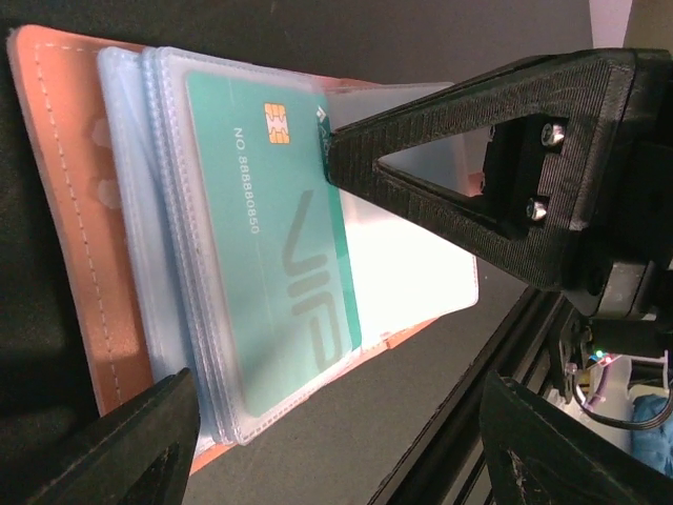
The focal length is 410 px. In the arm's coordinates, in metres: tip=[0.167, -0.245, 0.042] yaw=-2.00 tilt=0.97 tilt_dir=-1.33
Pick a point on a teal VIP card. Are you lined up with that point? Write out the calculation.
Teal VIP card: at (263, 134)
Going straight down, the gripper lands at: (275, 383)
Gap right in the image ≈ -0.008 m
Gap up in the image ≈ 0.067 m
Image right, in the arm's axes = (cos(yaw), sin(yaw)) = (cos(-2.00), sin(-2.00)) = (-0.416, -0.909)
Image up, in the arm's axes = (-sin(yaw), cos(yaw)) = (0.909, -0.416)
Move = gap right · image right + gap up · image up = -0.008 · (-0.416, -0.909) + 0.067 · (0.909, -0.416) = (0.064, -0.021) m
Goal = tip + move = (0.167, -0.245) + (0.064, -0.021) = (0.231, -0.266) m
Distance to move = √(0.064² + (-0.021)²) = 0.067 m
Lined up (within 0.02 m)? 0.067 ≥ 0.02, so no
